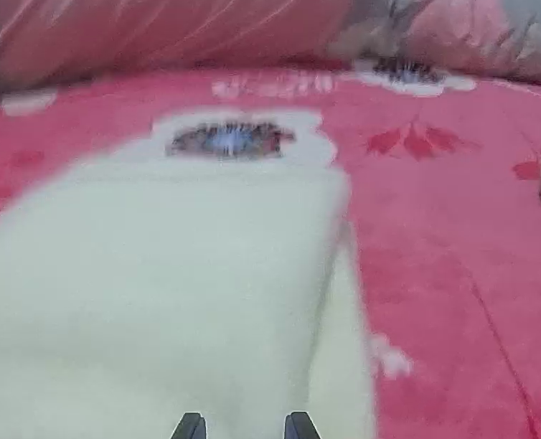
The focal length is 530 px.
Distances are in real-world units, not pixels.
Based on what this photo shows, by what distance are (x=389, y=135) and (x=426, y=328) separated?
0.365m

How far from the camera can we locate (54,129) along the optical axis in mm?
672

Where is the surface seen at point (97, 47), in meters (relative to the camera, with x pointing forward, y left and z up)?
(0.799, 0.270, 0.282)

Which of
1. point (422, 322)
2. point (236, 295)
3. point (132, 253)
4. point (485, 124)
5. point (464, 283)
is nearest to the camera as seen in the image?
point (236, 295)

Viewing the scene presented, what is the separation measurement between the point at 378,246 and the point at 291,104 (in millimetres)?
371

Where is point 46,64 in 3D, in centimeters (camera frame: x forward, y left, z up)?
(80.5, 35.9, 26.4)

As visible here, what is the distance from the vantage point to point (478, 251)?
382mm

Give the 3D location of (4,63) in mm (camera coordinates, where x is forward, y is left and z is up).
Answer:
(787, 430, 272)

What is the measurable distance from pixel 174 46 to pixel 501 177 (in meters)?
0.539

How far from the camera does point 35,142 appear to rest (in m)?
0.641

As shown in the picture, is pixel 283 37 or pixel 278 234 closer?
pixel 278 234

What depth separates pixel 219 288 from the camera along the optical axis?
216 millimetres

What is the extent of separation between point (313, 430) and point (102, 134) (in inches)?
23.09

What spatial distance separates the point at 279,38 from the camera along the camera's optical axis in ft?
2.724

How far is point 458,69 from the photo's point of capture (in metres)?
0.906

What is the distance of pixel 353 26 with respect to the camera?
2.782ft

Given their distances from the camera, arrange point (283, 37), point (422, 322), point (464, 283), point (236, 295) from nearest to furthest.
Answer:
point (236, 295), point (422, 322), point (464, 283), point (283, 37)

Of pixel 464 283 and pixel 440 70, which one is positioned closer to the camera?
pixel 464 283

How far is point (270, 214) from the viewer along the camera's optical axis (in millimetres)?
262

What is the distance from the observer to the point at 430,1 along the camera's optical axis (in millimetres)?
857

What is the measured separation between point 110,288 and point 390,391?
14.2 centimetres

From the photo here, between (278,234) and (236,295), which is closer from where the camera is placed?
(236,295)

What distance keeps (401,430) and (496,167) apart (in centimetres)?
39.9
